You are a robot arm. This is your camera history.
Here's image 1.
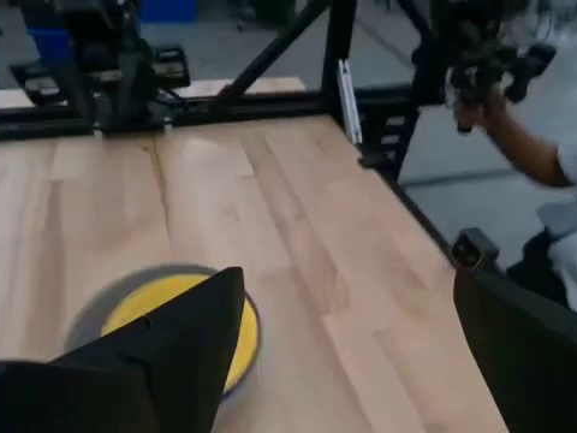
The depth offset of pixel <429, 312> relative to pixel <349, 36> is -272 millimetres.
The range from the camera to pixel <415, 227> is 568 millimetres.
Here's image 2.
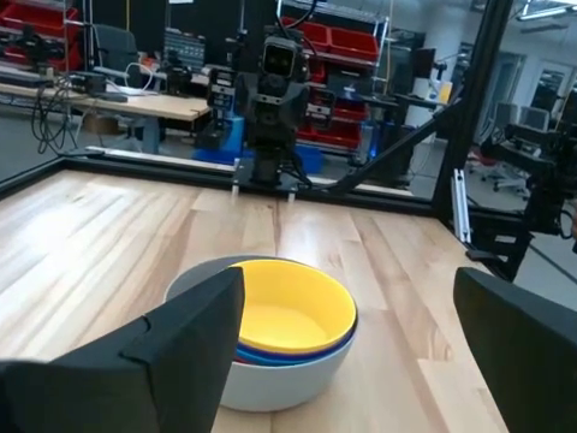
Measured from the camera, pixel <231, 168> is 843 millimetres away.
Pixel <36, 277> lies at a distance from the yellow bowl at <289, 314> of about 259 millimetres.
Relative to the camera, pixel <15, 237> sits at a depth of 485 millimetres.
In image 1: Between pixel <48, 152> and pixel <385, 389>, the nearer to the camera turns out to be pixel <385, 389>.
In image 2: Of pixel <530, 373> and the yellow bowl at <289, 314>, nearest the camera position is pixel <530, 373>.
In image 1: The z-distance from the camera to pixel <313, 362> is 385 millimetres.
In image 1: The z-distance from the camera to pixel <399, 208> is 603 millimetres.
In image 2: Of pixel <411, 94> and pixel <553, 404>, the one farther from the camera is pixel <411, 94>.
